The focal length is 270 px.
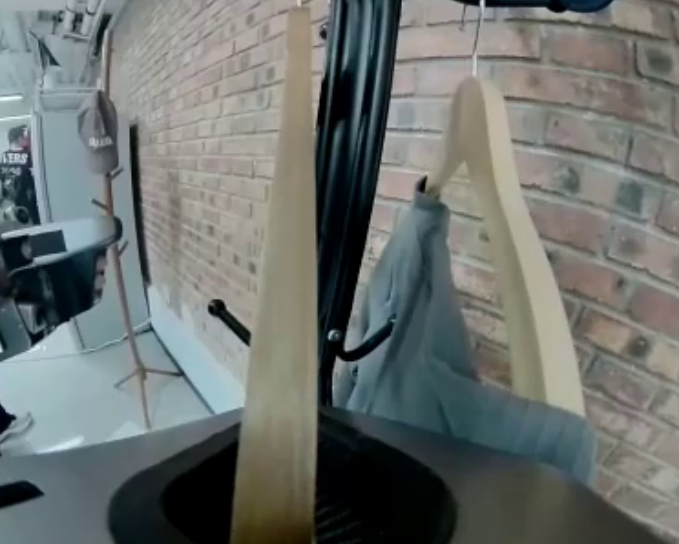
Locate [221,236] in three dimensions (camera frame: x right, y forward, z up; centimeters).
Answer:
(-39.7, 87.2, 12.2)

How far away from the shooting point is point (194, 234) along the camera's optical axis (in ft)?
3.317

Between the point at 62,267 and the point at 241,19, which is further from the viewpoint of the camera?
the point at 241,19

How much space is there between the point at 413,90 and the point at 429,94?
0.097ft

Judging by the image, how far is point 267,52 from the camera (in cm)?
56.0

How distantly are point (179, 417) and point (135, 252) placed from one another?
109.0 centimetres

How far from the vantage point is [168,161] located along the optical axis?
3.438 feet

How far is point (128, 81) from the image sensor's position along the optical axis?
50.88 inches

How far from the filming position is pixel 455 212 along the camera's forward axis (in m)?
0.418

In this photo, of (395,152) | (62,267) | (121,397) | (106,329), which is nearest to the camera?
(62,267)

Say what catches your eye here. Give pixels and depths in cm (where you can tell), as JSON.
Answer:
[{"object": "coat rack", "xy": [358, 81], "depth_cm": 15.8}, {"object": "grey garment", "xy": [442, 334]}, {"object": "hanger", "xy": [283, 300]}]

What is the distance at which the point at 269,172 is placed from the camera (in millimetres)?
655

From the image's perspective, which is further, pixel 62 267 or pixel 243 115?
pixel 243 115

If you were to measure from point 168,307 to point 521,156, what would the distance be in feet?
5.746

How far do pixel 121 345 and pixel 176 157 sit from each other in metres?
1.411

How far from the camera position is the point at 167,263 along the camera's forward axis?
131.9cm

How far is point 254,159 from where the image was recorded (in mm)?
679

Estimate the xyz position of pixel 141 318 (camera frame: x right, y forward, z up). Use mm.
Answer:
(-1431, 1675, -350)
